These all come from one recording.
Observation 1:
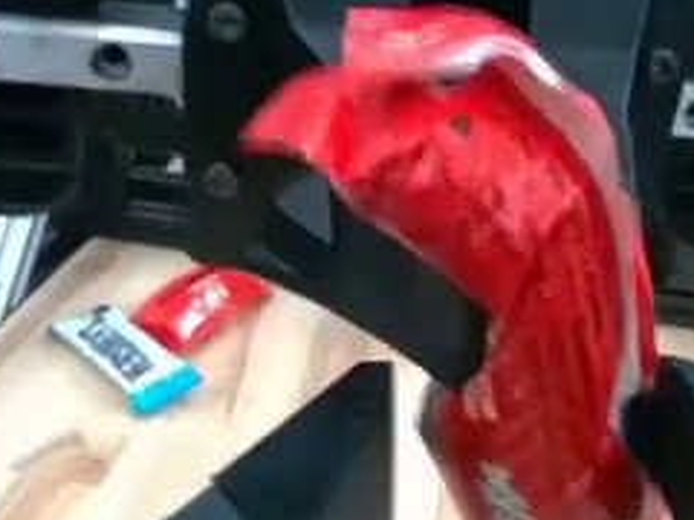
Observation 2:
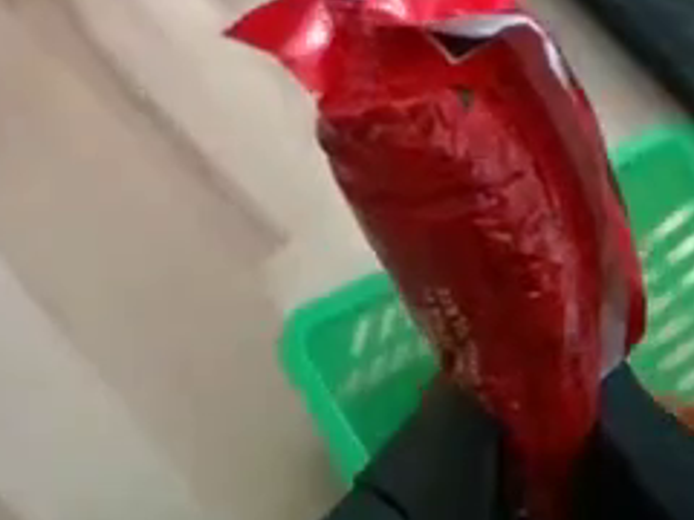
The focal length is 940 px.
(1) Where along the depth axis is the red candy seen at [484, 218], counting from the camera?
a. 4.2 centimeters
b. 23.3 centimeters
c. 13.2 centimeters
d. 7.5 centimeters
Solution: d.
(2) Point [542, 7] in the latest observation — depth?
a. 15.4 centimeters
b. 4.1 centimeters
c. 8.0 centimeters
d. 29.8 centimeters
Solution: d.
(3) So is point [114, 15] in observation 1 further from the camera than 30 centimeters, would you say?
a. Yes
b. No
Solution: b.
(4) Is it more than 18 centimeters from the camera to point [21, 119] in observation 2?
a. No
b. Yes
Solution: b.
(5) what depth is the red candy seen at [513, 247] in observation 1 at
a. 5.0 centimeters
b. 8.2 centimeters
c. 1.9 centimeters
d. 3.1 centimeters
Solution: b.
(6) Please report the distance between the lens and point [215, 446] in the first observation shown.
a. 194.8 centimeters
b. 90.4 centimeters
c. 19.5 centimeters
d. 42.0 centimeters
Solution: d.
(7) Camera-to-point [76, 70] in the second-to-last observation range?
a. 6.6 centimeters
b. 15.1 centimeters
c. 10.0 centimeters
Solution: b.
